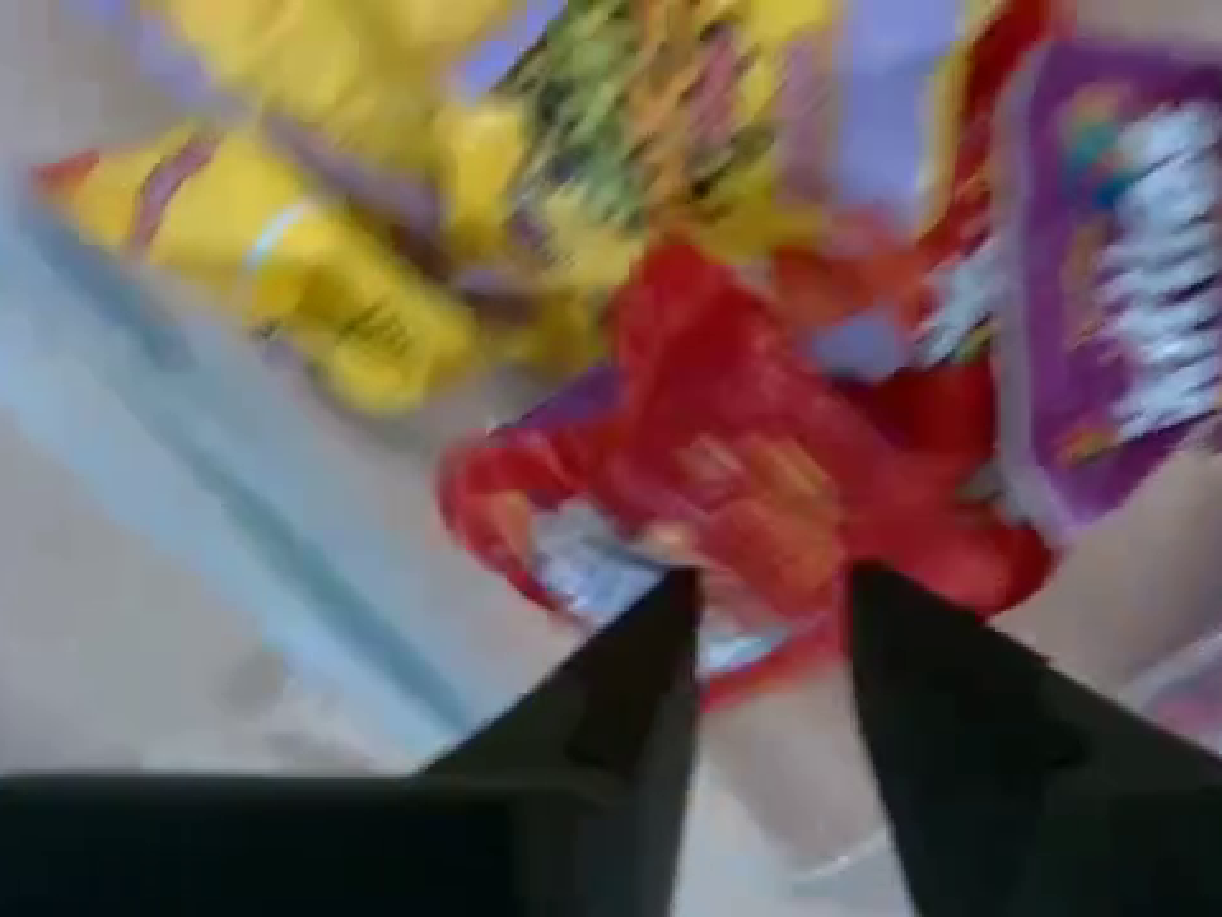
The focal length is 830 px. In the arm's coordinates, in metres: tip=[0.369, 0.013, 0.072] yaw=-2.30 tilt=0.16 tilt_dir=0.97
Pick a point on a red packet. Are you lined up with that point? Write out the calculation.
Red packet: at (711, 472)
Where the gripper would land: (797, 525)
Offset right in the image ≈ -0.014 m
Offset up in the image ≈ 0.008 m
Image right, in the arm's axes = (cos(yaw), sin(yaw)) = (cos(-2.30), sin(-2.30)) = (-0.666, -0.746)
Image up, in the arm's axes = (-sin(yaw), cos(yaw)) = (0.746, -0.666)
Move = offset right × image right + offset up × image up = -0.014 × (-0.666, -0.746) + 0.008 × (0.746, -0.666) = (0.015, 0.005) m
New position = tip + move = (0.369, 0.013) + (0.015, 0.005) = (0.384, 0.018) m
Length of the move = √(0.015² + 0.005²) = 0.016 m
Lined up (within 0.02 m)? 0.016 < 0.02, so yes
